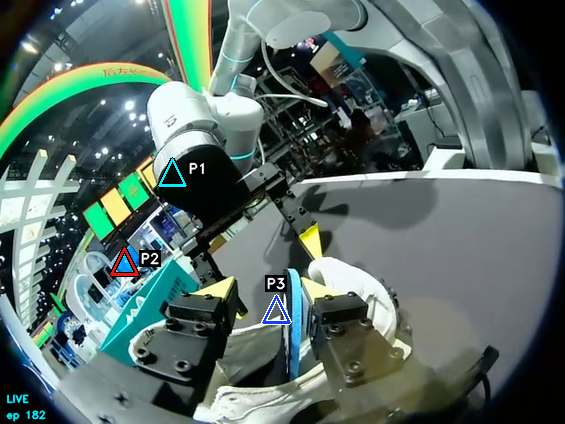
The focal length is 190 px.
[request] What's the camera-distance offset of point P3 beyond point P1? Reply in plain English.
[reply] Behind point P1, at a greater camera distance, sits point P3, by 156 millimetres.
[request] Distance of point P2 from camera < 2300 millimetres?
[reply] No.
